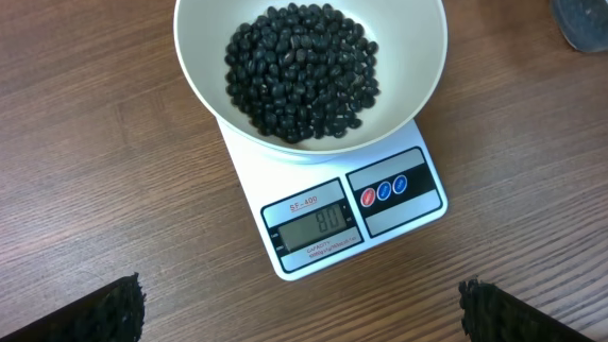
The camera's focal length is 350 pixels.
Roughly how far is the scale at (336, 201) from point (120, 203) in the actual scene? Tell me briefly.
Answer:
Approximately 17.7 cm.
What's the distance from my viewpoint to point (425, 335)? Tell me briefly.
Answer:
It's 27.6 cm away.
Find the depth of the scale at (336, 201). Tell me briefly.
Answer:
It's about 27.3 cm away.
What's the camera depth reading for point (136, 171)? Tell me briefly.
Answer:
It's about 29.1 cm away.
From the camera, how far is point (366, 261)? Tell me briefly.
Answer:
Its depth is about 28.5 cm.
